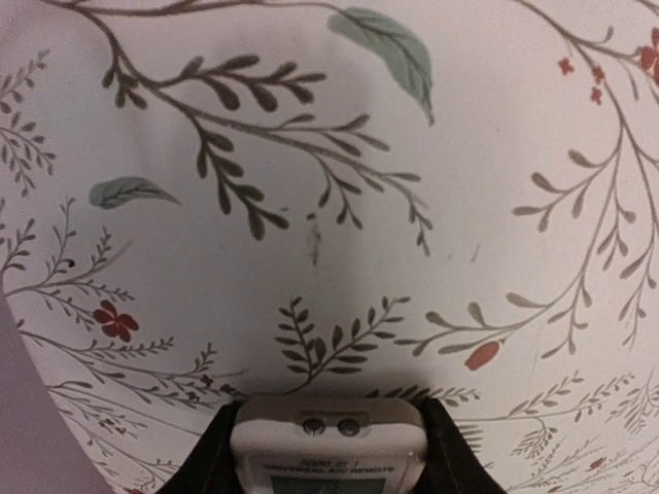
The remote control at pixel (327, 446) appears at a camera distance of 7.0 centimetres.
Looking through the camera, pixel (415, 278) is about 7.8 centimetres away.
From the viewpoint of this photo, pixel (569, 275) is 7.7 centimetres away.
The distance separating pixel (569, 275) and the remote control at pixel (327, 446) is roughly 7.4 centimetres.
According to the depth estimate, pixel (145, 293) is 8.3 centimetres from the camera.
